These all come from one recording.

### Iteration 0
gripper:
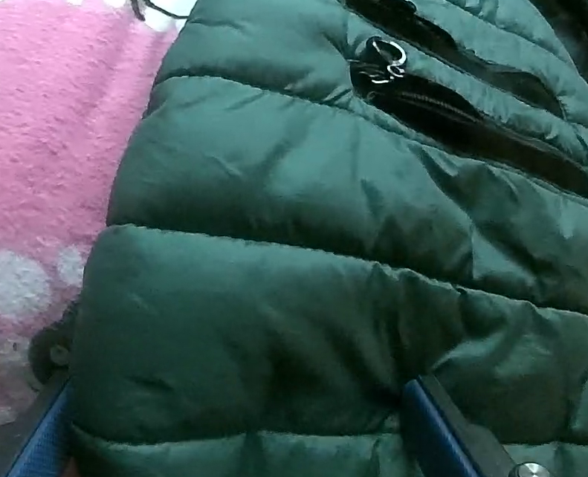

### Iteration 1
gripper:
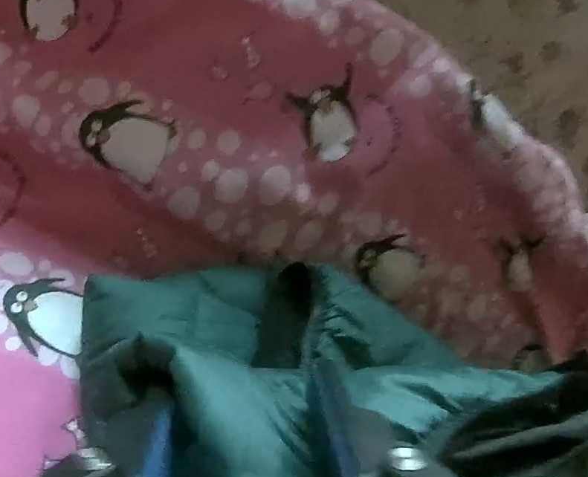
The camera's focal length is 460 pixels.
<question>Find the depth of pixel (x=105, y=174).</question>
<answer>0.239 metres</answer>
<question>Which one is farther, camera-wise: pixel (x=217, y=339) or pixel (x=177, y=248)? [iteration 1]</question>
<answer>pixel (x=177, y=248)</answer>
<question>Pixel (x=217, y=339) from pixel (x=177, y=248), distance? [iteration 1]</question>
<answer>0.085 metres</answer>
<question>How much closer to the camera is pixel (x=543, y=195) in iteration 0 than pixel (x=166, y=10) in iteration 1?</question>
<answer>0.091 metres</answer>
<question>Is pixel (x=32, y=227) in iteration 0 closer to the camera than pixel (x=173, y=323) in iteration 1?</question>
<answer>yes</answer>
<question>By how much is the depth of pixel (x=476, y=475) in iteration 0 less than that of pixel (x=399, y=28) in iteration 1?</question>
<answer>0.186 metres</answer>
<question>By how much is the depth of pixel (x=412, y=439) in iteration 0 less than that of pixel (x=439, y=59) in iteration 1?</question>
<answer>0.165 metres</answer>
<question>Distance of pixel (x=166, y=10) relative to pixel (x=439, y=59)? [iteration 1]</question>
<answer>0.166 metres</answer>
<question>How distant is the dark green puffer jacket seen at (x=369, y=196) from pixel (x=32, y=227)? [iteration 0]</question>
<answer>0.082 metres</answer>
